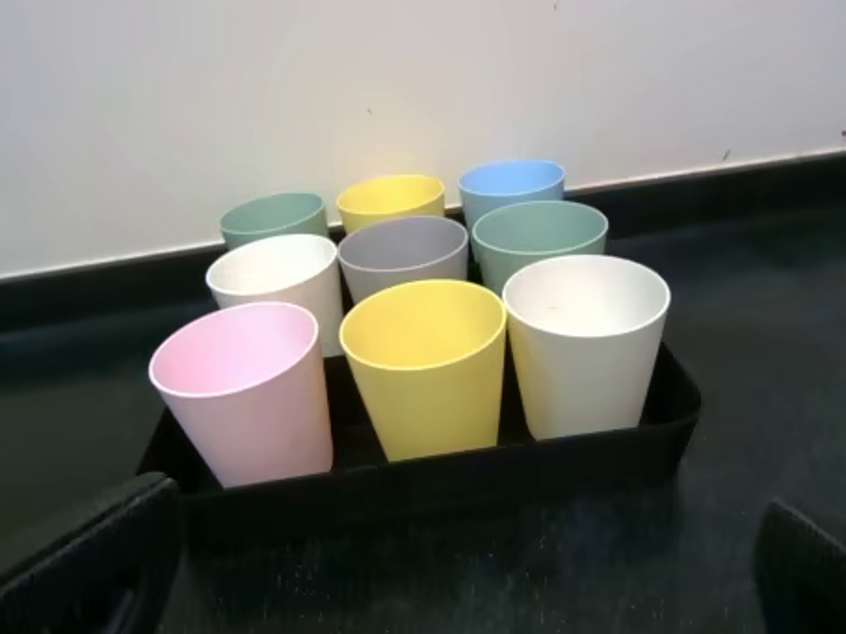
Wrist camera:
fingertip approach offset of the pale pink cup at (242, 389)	13 centimeters
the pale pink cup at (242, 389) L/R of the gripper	left
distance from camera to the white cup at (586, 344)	24 centimeters
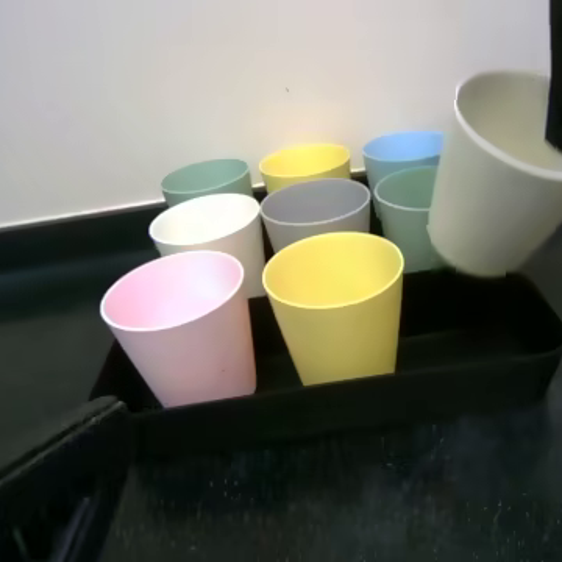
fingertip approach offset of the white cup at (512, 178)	14 centimeters
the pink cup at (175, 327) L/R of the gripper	left
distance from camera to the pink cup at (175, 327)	24 centimeters
